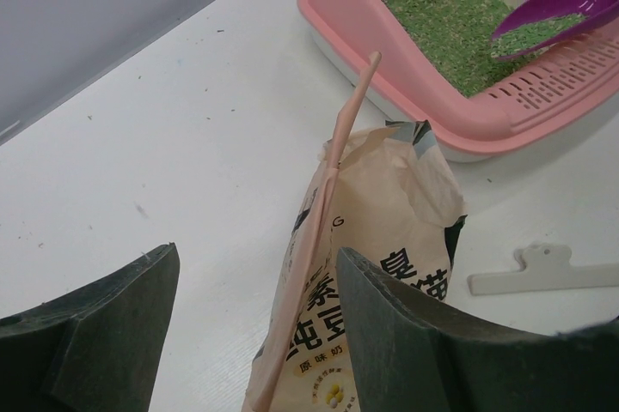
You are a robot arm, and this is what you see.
Taken left-right from the claw, the litter box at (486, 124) is located 21 centimeters to the right.
The forward distance from the fingertips along the gripper's pointing direction to the litter box is 21 centimeters.
The approach-axis offset between the TCP and the printed paper bag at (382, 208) is 6 centimeters.
The lateral shift required before the jaws line up with the printed paper bag is 7 centimeters to the right.
